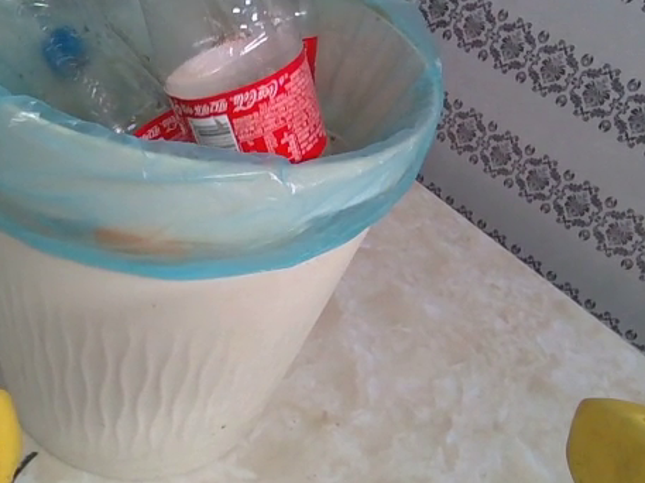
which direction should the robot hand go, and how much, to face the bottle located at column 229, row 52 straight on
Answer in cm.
2.7 centimeters to the left, 3.3 centimeters up.
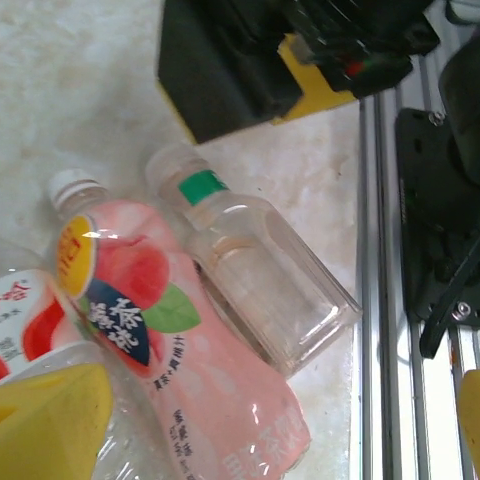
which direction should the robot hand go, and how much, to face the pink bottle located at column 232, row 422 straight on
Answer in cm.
2.4 centimeters to the left, 7.8 centimeters down.
